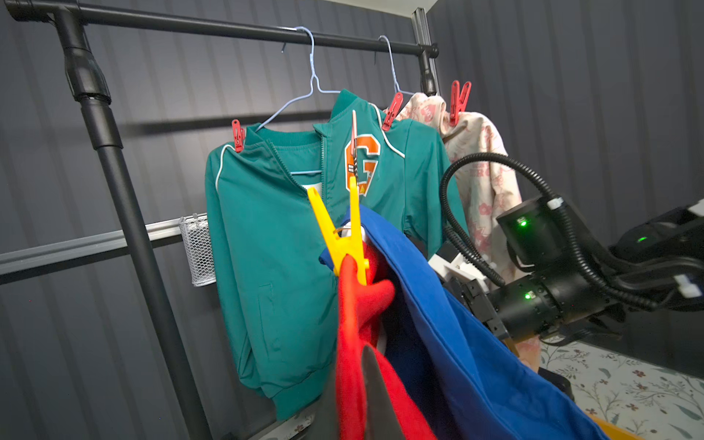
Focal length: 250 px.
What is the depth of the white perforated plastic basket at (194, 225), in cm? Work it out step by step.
True span ≈ 11.2 cm
Edge pixels: (192, 216), (202, 285)
Span in the image = √((202 − 192)² + (285 − 216)²) = 70 px
Depth = focal length × true span / span in the image = 250 × 11.2 / 70 = 40.0 cm
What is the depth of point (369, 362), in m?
0.079
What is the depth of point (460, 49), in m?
0.741
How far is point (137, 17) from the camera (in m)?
0.303
